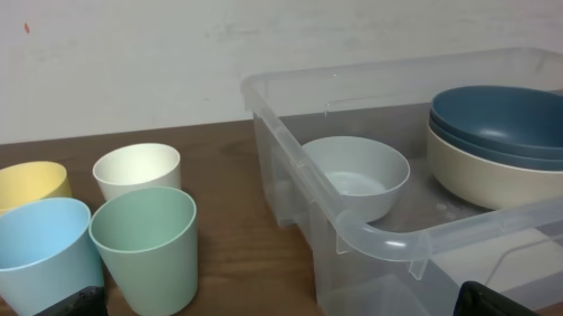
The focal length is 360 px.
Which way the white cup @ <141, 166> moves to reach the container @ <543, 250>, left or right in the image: right.
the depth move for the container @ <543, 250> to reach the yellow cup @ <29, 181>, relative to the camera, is farther
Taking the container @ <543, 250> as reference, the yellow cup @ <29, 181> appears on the left side in the photo.
